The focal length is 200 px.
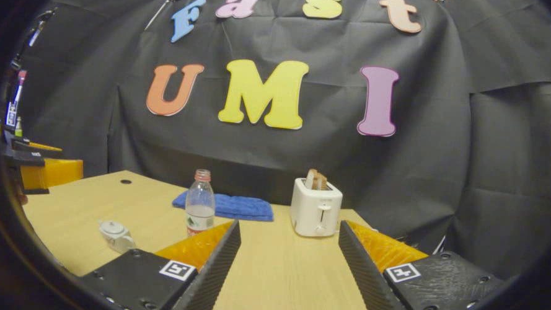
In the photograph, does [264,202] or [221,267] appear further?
[264,202]

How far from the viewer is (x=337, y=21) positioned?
2.226ft

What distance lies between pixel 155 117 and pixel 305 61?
0.825 metres

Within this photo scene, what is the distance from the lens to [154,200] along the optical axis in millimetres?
650

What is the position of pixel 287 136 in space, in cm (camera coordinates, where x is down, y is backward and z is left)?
(-8.2, -76.1, -4.5)

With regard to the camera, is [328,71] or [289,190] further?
[289,190]

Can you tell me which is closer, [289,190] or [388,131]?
[388,131]

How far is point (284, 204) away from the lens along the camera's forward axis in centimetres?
83.6

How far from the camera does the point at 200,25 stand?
0.864 meters

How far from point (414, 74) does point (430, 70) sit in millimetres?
84

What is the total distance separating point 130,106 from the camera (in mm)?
939

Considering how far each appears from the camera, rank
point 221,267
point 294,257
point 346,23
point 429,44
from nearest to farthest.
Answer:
point 221,267 < point 294,257 < point 429,44 < point 346,23

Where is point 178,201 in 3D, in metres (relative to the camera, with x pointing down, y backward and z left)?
(0.198, -0.642, 0.353)

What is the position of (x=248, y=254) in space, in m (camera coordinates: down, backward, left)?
(0.283, -0.437, 0.073)

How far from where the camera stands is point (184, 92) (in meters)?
0.875

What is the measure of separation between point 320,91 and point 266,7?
2.105ft

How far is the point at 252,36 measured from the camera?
78.2 centimetres

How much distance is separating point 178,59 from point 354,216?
4.099ft

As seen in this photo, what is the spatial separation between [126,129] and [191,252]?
1.271m

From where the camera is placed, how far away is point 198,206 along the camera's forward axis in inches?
14.65

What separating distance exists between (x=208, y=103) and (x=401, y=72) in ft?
2.732

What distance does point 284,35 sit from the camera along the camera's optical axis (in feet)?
2.469

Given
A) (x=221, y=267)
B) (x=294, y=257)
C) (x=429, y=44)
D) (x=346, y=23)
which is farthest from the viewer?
(x=346, y=23)
